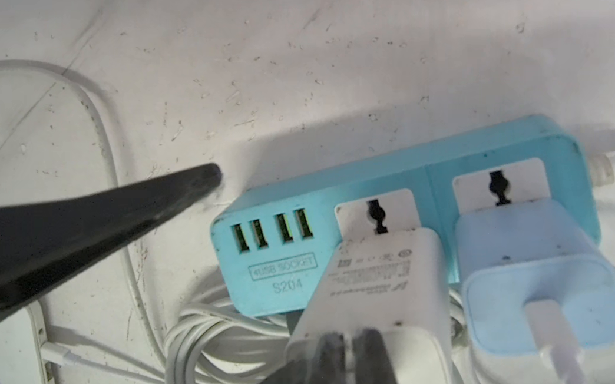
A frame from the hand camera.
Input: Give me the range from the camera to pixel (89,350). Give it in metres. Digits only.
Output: 0.285
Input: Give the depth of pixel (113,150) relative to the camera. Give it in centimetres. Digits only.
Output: 23.2
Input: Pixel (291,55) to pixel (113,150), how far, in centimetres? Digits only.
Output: 11.7
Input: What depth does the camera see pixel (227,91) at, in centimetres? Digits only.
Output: 20.0
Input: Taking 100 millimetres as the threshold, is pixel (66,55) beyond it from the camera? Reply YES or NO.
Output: YES.
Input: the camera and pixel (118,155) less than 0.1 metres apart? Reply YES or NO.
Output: NO.
